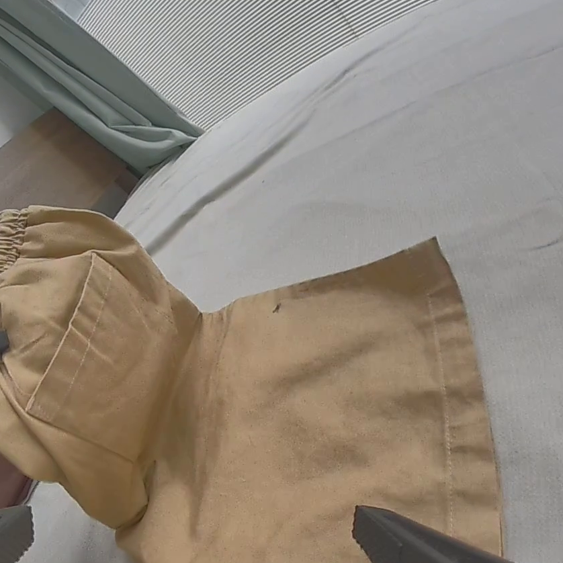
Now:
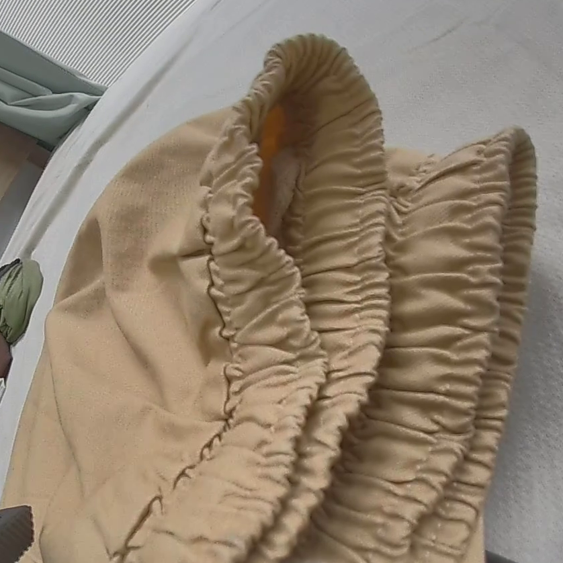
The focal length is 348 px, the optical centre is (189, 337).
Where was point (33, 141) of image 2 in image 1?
[123, 165]
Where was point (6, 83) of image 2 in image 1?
[110, 106]
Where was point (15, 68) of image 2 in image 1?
[121, 94]
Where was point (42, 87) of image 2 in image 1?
[143, 117]
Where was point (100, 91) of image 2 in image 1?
[197, 132]
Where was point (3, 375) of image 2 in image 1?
hidden
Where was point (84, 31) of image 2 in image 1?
[193, 74]
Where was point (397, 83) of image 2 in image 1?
[506, 280]
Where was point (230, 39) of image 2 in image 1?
[353, 145]
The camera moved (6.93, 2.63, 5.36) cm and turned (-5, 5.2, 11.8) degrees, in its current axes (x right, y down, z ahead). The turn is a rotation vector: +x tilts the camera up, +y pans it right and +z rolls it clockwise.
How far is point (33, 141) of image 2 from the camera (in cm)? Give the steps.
Match in image 1: (123, 165)
Lens distortion: too large to triangulate
Depth by eye ≈ 120.0 cm
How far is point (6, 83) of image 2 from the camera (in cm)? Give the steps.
Match in image 1: (110, 106)
Lens distortion: too large to triangulate
Depth by eye ≈ 94.4 cm
